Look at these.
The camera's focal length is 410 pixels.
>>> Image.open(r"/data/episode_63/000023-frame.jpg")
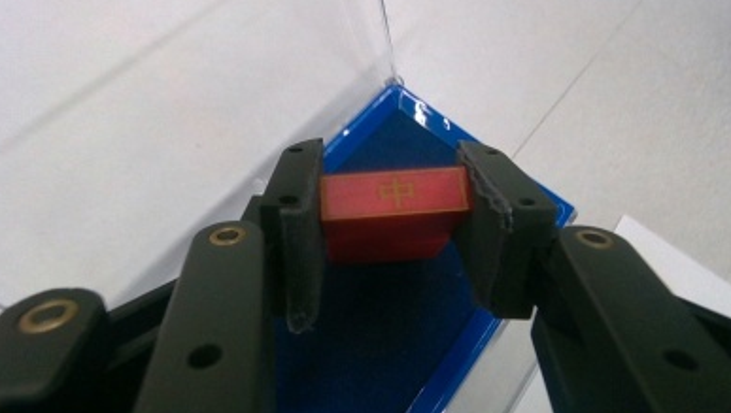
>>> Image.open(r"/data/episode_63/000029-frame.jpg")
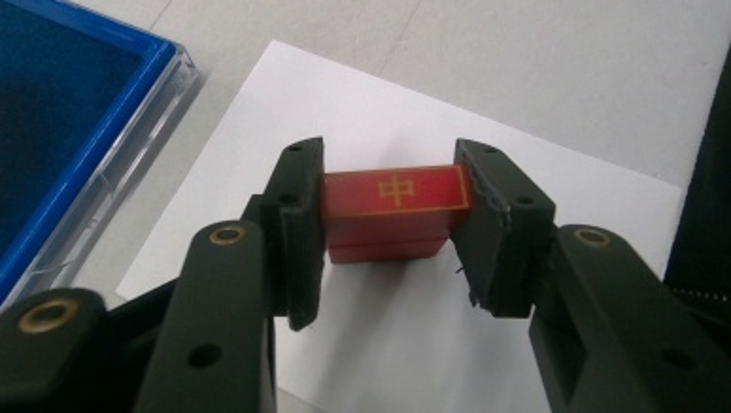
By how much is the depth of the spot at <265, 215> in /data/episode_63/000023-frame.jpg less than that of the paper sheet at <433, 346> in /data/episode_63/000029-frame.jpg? 38mm
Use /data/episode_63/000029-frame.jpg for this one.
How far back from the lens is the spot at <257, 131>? 143mm
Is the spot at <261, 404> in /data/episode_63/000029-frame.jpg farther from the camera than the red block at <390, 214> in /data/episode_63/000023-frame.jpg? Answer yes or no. No
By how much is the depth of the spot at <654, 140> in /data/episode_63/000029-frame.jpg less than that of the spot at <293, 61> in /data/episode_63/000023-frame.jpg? 45mm
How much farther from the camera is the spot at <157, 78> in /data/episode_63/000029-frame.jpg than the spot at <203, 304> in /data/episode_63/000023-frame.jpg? 77mm
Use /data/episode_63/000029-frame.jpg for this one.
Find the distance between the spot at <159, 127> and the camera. 145mm
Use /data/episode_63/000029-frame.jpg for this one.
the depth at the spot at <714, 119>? 138mm
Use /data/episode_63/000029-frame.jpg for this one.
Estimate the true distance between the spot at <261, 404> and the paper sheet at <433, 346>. 79mm
